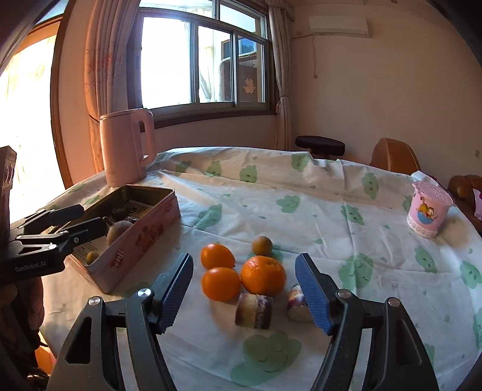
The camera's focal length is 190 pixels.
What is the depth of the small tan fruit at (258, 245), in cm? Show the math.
Real span ≈ 2.6 cm
Opposite edges: (251, 245), (272, 247)
Span in the image = sqrt((272 - 251)^2 + (247 - 245)^2) = 21 px
Distance = focal length * real span / span in the image = 190 * 2.6 / 21 = 23.5 cm
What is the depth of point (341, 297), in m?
0.068
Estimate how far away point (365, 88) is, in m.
1.526
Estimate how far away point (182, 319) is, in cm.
14.9
